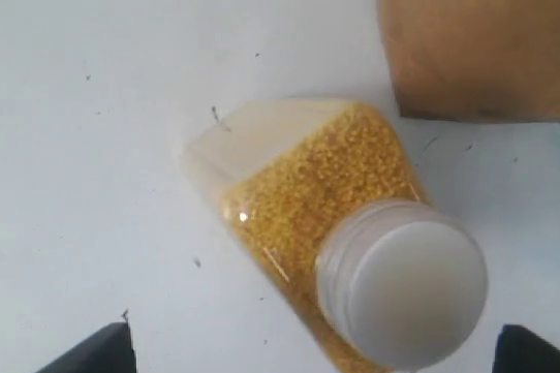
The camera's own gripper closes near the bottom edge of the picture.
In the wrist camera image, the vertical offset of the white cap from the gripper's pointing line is 1.8 centimetres up.
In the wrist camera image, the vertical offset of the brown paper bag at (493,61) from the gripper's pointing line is 6.3 centimetres up.
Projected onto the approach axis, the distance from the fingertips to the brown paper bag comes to 8.4 centimetres.
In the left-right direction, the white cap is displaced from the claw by 2.0 centimetres right.
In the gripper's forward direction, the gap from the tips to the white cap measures 0.8 centimetres.
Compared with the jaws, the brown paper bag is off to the right.
